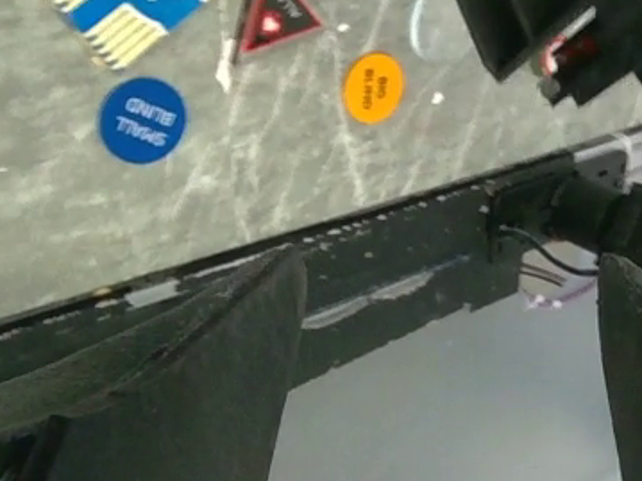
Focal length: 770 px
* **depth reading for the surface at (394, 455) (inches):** 27.4
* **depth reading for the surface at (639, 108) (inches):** 29.3
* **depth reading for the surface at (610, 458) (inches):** 38.9
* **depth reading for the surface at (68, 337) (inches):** 18.7
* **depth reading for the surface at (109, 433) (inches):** 3.2
